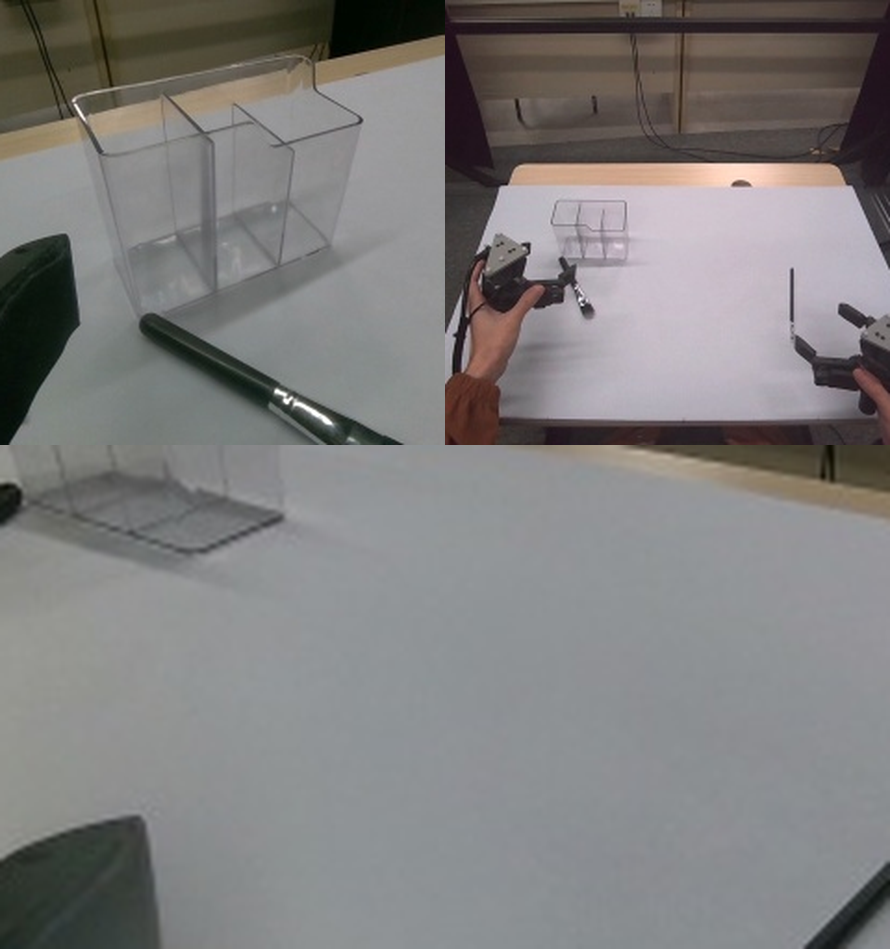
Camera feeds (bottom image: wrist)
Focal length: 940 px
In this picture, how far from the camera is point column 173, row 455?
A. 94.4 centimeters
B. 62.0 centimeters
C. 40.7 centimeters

C

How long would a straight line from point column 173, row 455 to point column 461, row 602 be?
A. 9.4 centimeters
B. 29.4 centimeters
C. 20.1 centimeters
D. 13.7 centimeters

D

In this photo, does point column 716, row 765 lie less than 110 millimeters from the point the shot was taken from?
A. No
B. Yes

A

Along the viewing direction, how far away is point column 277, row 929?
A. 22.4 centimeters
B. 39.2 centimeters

A

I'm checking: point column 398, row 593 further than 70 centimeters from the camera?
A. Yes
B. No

B

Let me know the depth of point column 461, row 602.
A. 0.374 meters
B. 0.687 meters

A

